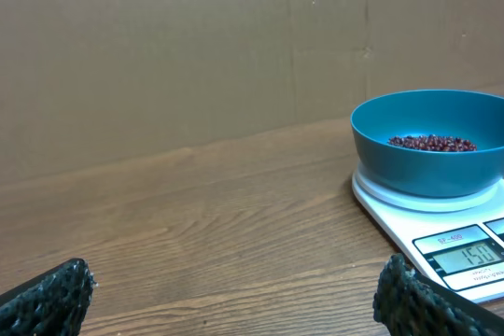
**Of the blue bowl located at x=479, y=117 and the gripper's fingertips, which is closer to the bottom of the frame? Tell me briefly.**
The gripper's fingertips are closer to the bottom edge than the blue bowl located at x=479, y=117.

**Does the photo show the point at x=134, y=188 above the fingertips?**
Yes.

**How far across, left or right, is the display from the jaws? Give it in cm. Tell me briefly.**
Looks like 20.6 cm right.

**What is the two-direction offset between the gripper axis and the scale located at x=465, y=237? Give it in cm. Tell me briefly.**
Go 21.0 cm right and 10.7 cm down.

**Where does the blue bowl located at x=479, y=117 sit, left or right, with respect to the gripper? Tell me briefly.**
It's right for the blue bowl.

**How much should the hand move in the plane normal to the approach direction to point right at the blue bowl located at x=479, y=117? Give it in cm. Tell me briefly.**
Move 27.8 cm right and 2.6 cm down.

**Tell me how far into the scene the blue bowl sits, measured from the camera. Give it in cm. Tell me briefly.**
34.7 cm from the camera.

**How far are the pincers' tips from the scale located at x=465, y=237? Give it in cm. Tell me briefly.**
Roughly 28.0 cm.

